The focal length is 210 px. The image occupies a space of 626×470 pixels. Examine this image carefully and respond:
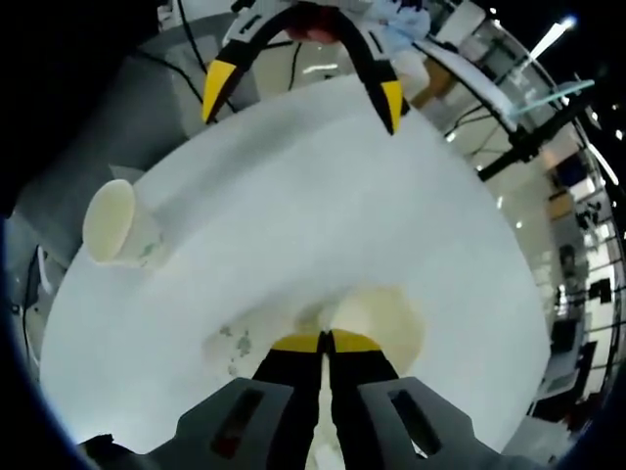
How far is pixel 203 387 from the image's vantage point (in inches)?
6.01

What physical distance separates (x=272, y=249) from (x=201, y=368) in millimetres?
157

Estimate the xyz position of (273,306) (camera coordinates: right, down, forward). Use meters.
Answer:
(-0.051, 0.070, 0.199)

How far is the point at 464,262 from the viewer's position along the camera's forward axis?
281mm

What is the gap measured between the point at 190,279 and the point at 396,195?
281 mm

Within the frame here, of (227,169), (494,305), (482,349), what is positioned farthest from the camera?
(494,305)

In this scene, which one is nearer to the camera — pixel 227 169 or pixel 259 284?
pixel 259 284

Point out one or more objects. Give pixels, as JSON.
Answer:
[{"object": "cup wall", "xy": [391, 323]}]

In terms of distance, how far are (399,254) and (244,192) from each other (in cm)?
20.5

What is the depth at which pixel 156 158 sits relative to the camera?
8.72 inches

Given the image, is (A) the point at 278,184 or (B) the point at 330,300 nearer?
(B) the point at 330,300

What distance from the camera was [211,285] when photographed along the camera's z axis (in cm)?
18.9

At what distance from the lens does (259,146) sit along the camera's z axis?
0.247 meters

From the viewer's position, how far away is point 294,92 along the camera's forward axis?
0.968 feet

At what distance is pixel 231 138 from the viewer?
0.240 m

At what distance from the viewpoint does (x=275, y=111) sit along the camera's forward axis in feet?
0.891

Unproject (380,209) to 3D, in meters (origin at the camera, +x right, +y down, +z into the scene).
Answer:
(0.073, -0.038, 0.264)

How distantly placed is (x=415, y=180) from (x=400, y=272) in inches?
5.97
